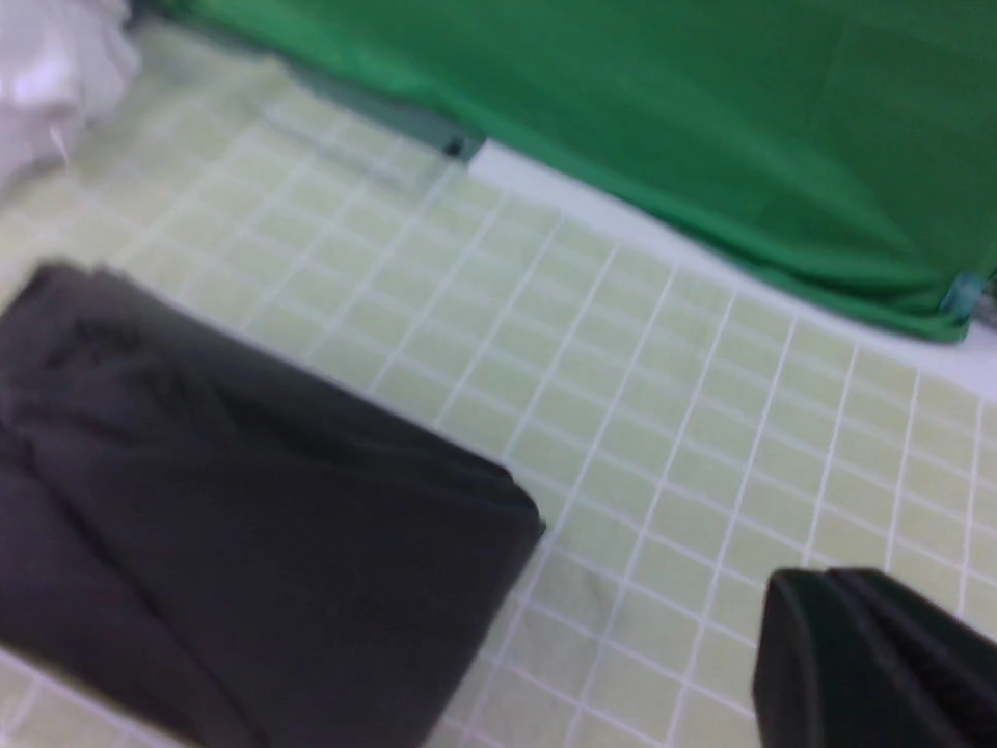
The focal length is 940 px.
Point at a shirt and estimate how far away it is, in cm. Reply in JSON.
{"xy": [170, 519], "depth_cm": 48.1}
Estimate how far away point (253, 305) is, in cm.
60.1
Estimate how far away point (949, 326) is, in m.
0.705
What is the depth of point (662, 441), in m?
0.600
